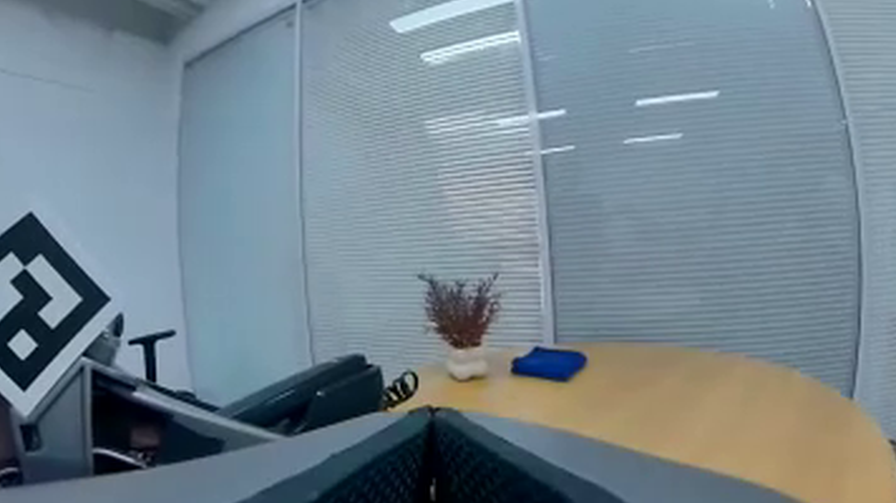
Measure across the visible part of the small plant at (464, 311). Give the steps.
Physical span ≈ 16.7 cm
Edge pixels: (426, 311), (497, 311)
Span in the image = 497 - 426 = 71 px
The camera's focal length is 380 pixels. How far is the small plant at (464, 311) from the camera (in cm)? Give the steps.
Distance from the camera = focal length · physical span / span in the image = 380 · 16.7 / 71 = 89.4 cm
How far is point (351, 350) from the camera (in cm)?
155.8
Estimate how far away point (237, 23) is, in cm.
186.8
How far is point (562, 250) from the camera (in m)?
1.220
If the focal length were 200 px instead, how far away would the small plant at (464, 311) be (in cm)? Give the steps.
Distance from the camera = focal length · physical span / span in the image = 200 · 16.7 / 71 = 47.0 cm
